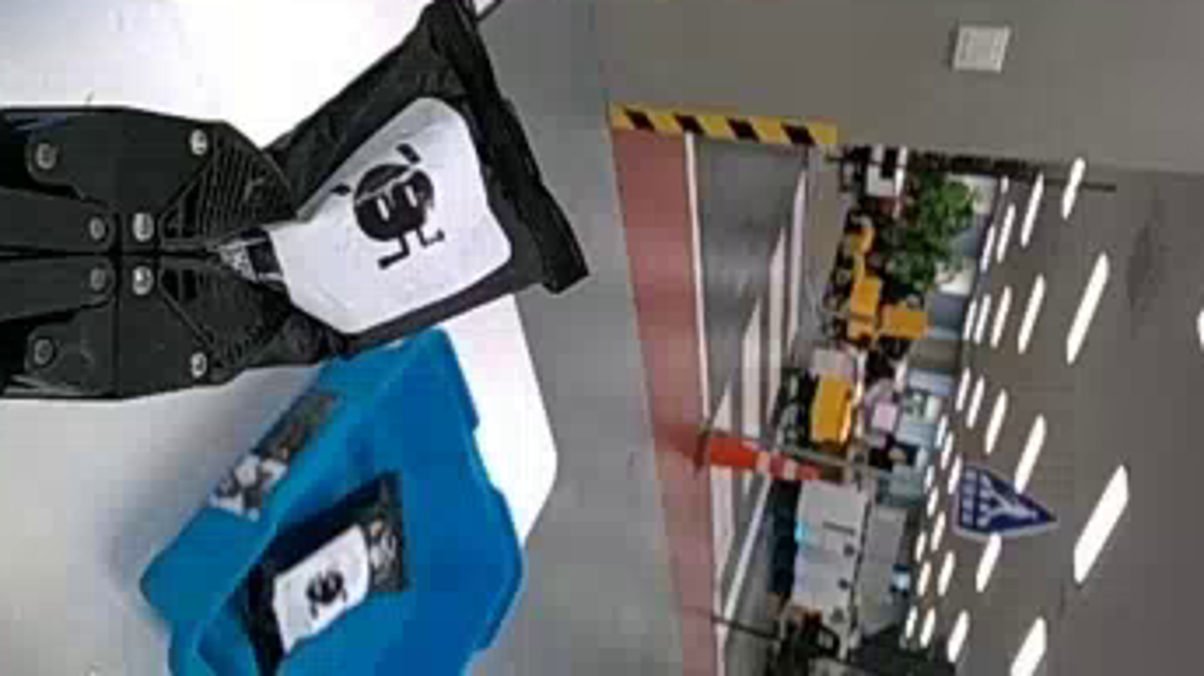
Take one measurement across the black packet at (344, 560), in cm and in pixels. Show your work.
True size ≈ 11.7 cm
Edge pixels: (246, 621), (401, 525)
Apparent size = √((401 - 246)² + (621 - 525)²) = 182 px
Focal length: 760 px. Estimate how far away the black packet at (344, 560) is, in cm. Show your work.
Depth = focal length · true size / apparent size = 760 · 11.7 / 182 = 48.9 cm
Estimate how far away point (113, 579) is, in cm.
38.9
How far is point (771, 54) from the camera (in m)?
2.377
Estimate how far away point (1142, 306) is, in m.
5.025
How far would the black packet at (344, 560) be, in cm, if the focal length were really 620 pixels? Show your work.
Depth = focal length · true size / apparent size = 620 · 11.7 / 182 = 39.9 cm
